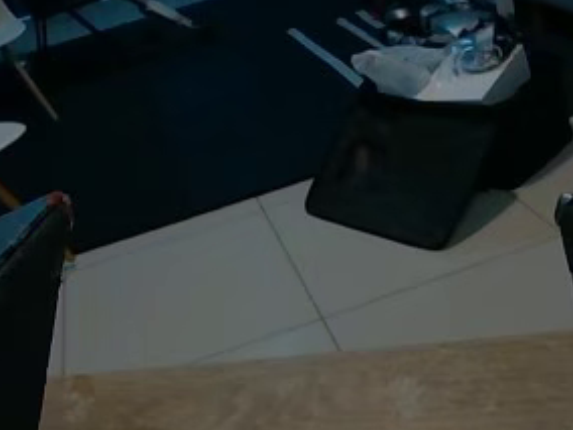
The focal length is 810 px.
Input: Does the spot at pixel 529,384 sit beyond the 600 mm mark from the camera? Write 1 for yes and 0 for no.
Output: 0
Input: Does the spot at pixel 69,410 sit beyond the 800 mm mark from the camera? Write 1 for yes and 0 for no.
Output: 0
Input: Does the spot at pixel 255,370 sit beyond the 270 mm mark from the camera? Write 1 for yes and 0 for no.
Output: 1
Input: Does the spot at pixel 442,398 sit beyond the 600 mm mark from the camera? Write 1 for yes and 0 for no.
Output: 0
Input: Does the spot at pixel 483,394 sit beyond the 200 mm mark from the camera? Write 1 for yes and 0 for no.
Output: 1
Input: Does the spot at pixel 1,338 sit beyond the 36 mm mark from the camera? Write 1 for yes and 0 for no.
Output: 1
